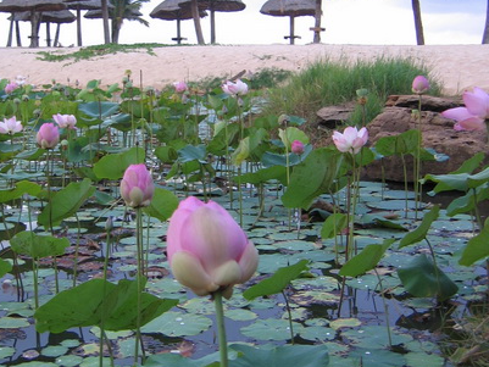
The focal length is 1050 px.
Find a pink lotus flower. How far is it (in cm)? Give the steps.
Location: (209, 248)
Endpoints: (178, 205), (234, 284)
Size in pixels = √((234 - 178)² + (284 - 205)²) = 97 px
Actual size ≈ 11.8 cm
Depth = focal length · actual size / size in pixels = 1050 · 11.8 / 97 = 127.7 cm
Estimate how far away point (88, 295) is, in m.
1.51
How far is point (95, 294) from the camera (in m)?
1.52
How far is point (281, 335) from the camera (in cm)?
178.2
